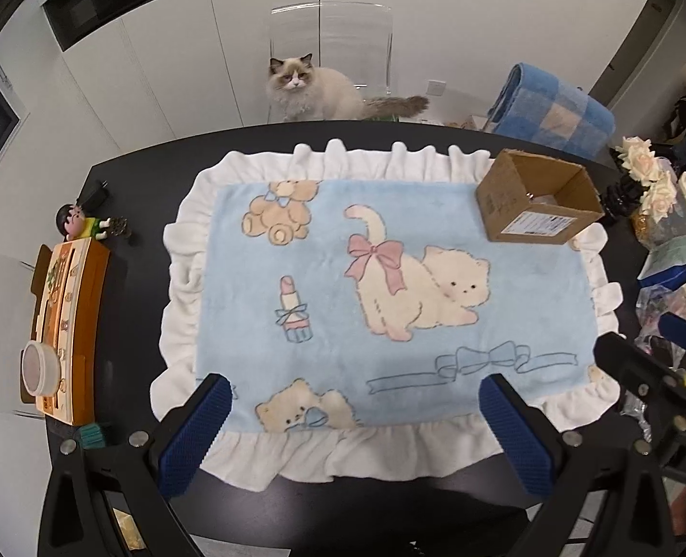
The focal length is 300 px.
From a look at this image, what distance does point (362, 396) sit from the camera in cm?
34.5

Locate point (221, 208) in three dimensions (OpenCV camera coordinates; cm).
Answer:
(-19.0, -11.1, 42.5)

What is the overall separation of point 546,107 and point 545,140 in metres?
0.122

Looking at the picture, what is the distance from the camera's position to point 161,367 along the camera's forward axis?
1.164 ft

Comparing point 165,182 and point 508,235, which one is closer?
point 508,235

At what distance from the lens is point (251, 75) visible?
99.0 centimetres

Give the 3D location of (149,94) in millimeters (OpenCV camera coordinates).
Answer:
(-902, -856, 946)

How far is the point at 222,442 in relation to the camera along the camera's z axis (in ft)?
1.027

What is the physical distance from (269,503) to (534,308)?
1.576ft

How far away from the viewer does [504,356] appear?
1.196 feet

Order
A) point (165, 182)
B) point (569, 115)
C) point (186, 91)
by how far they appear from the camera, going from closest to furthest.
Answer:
point (165, 182), point (569, 115), point (186, 91)

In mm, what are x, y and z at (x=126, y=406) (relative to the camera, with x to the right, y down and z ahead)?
(-336, 191, 330)

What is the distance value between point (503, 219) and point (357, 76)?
3.405 feet

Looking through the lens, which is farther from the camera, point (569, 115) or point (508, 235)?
point (569, 115)

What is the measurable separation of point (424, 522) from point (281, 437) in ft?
0.762

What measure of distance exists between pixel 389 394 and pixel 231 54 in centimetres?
128.1

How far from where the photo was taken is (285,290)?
38.7 centimetres

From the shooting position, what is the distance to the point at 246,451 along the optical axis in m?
0.310

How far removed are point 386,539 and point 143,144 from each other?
1.862m

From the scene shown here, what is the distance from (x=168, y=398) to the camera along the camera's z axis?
31.9cm

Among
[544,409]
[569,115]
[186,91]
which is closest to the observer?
[544,409]

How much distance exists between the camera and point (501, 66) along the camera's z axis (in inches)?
35.20
